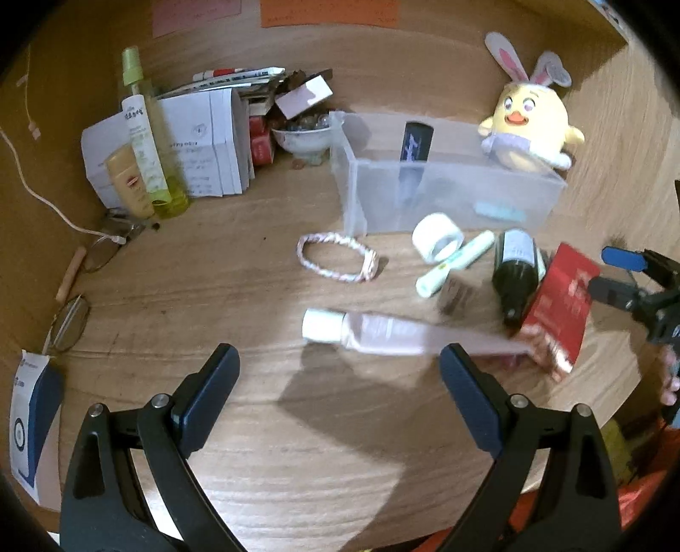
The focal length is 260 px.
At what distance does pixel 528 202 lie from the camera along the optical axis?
8.67 inches

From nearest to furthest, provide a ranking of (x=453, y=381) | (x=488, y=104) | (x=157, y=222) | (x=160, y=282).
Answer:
(x=453, y=381) → (x=160, y=282) → (x=157, y=222) → (x=488, y=104)

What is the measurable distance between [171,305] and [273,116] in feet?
0.903

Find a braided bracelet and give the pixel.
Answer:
[335,257]

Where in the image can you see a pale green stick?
[454,263]

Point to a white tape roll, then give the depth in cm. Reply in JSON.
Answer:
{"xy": [437, 237], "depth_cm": 19.3}

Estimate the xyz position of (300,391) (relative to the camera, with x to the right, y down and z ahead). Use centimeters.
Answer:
(-2.4, 7.1, 14.5)

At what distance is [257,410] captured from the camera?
0.445ft

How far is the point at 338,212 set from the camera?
10.39 inches

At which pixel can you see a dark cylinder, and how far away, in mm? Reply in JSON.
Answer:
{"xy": [414, 142], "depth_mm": 202}

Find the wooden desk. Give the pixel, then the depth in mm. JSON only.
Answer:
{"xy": [264, 445], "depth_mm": 121}

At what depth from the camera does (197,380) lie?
0.252ft

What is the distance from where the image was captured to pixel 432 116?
392mm

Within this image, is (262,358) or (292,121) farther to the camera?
(292,121)

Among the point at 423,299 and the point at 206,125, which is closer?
the point at 423,299

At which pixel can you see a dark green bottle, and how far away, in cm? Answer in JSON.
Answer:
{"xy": [516, 271], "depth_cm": 16.8}

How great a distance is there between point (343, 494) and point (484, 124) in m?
0.572

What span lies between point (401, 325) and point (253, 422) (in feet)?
0.359

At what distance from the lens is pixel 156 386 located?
0.138 meters

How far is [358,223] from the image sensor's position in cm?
22.3

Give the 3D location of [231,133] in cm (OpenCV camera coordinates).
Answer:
(-11.3, -14.8, 22.7)

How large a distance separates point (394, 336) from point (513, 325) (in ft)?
0.328

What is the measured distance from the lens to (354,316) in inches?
6.31
